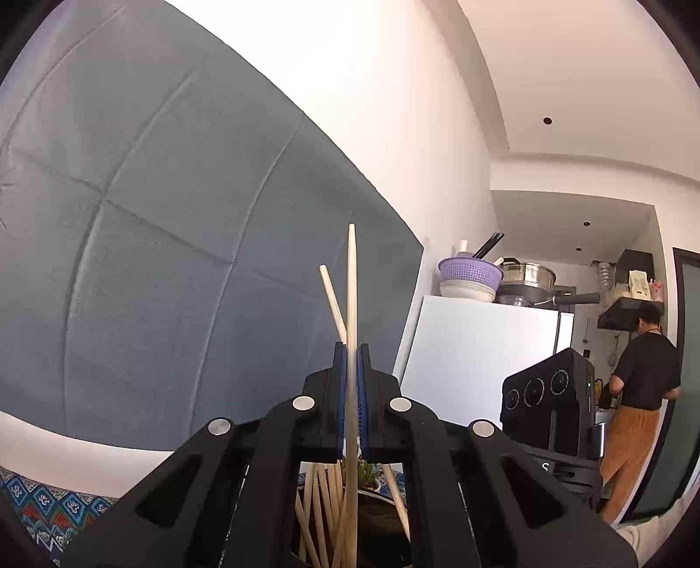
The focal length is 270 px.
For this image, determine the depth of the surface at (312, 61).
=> I'd say 40.8 cm.
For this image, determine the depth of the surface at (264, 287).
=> I'd say 40.5 cm.
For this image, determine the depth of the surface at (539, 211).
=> I'd say 183.0 cm.
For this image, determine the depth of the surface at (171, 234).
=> I'd say 27.9 cm.
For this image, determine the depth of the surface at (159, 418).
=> I'd say 27.0 cm.
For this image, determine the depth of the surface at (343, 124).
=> I'd say 50.6 cm.
